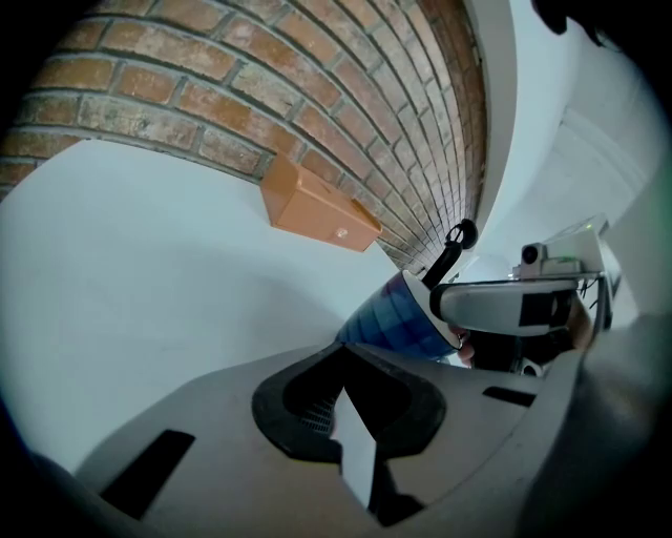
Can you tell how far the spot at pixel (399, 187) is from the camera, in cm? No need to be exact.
48 cm

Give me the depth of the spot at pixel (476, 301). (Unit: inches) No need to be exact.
3 in

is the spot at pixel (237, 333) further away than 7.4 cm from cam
yes

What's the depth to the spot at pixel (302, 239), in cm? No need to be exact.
25 cm

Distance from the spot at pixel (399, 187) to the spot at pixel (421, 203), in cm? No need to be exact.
21 cm

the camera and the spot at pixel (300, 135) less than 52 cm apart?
yes

